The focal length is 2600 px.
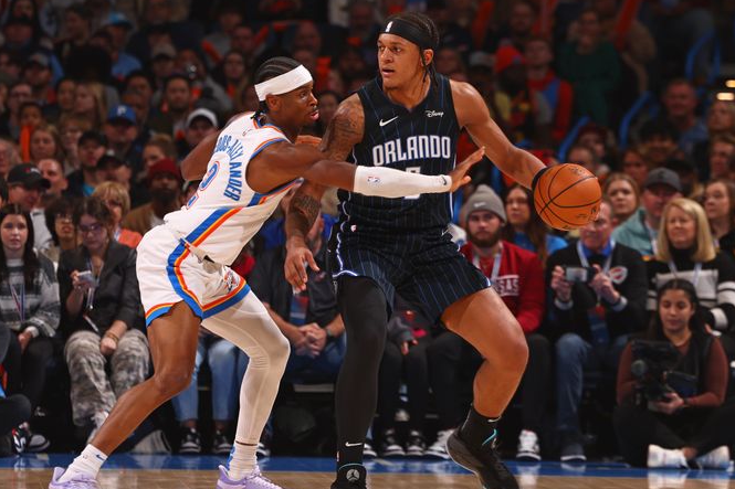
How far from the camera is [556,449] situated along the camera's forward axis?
16853mm

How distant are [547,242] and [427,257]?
282 inches

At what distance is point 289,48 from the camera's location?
82.2 feet

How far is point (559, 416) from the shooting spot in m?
16.8

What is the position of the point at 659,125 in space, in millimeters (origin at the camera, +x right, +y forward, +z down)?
(2521, 22444, -1032)

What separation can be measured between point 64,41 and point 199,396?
778 centimetres

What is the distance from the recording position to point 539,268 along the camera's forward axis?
682 inches

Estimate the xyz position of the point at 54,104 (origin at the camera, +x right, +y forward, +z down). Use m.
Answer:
(-2.73, 22.67, -1.22)

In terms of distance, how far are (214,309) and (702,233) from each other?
6878 millimetres

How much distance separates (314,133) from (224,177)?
1051 centimetres

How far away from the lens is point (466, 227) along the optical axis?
57.3 feet

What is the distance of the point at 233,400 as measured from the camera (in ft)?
54.6

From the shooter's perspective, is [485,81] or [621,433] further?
[485,81]

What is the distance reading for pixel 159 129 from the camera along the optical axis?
22.4m

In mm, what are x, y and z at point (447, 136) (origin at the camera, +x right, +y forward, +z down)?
(351, 11465, -478)

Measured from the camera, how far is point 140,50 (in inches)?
988

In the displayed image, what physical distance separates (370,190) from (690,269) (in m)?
7.45

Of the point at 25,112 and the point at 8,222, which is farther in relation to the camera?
the point at 25,112

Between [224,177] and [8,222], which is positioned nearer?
[224,177]

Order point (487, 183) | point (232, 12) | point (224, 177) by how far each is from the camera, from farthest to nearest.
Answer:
point (232, 12) > point (487, 183) > point (224, 177)

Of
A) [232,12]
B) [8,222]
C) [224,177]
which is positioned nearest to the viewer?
[224,177]

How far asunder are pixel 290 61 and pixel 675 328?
606 centimetres

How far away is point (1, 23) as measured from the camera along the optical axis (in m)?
24.9
